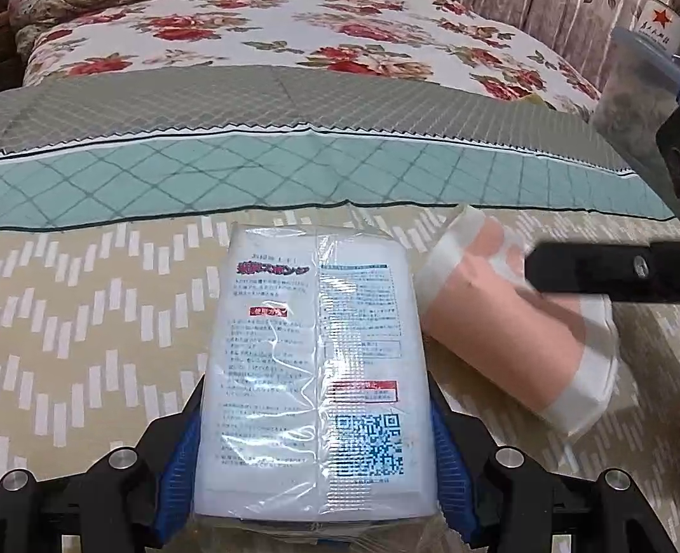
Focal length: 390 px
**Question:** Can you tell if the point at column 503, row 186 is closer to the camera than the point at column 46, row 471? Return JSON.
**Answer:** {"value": false}

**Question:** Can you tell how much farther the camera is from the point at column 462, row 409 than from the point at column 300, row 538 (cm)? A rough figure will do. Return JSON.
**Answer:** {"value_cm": 5}

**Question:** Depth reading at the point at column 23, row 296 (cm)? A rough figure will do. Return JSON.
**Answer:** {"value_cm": 12}

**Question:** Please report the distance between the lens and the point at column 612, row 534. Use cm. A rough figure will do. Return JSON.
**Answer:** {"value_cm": 5}

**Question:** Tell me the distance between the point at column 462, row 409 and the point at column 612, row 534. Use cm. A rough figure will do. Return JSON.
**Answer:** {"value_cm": 9}

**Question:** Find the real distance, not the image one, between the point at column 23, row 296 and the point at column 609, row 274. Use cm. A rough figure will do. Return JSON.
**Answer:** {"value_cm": 22}

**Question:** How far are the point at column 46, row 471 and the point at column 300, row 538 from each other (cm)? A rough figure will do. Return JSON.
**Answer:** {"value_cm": 8}

